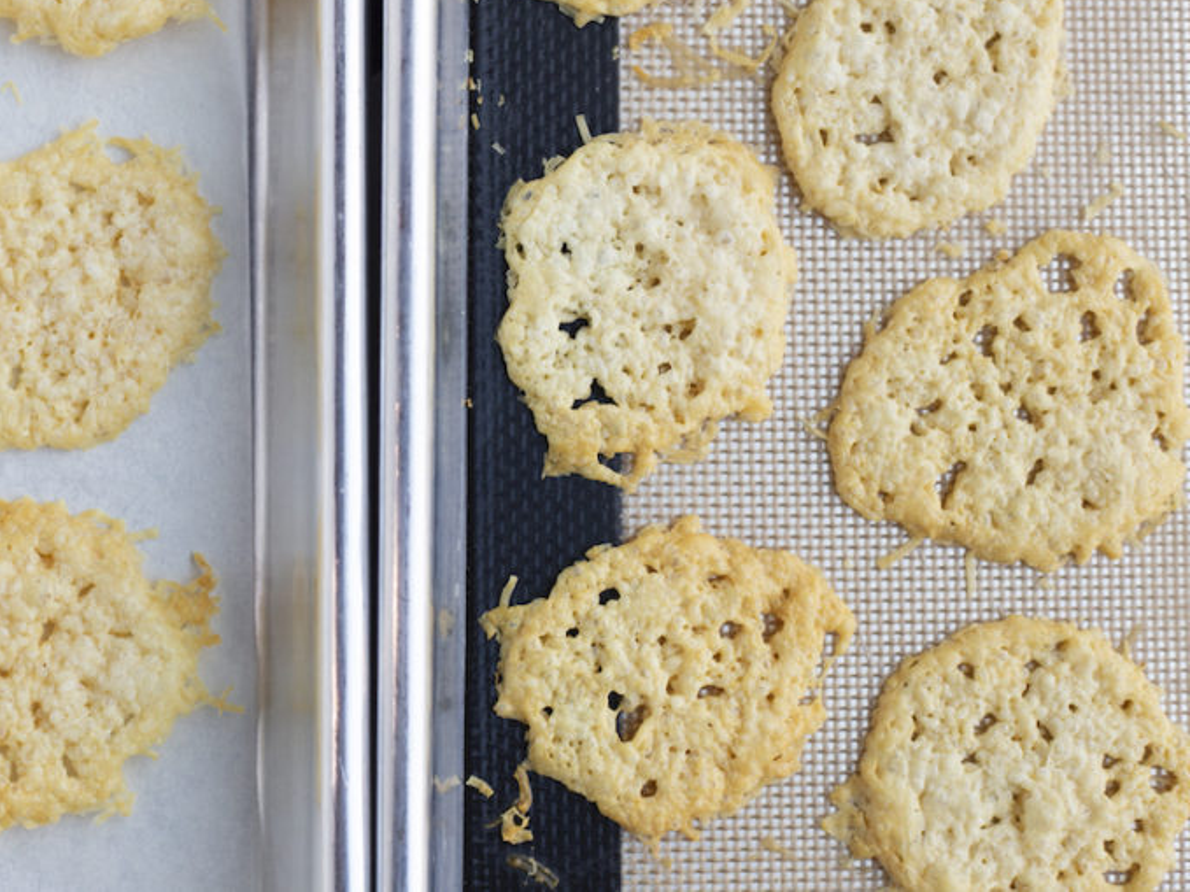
<question>Ignore everything else; how wide is the round cheese cracker located at <645, 298>, in cm? Return JSON.</question>
<answer>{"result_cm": 5.2}</answer>
<question>Can you estimate how wide the golden brown cheese crisp located at <672, 675> actually is, in cm? Return JSON.</question>
<answer>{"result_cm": 6.5}</answer>
<question>What's the range from the camera to the golden brown cheese crisp located at <672, 675>, in cm? Return JSON.</question>
<answer>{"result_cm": 43.2}</answer>
<question>What's the z-distance of the round cheese cracker located at <645, 298> from the camera, in cm? Return JSON.</question>
<answer>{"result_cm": 43.7}</answer>
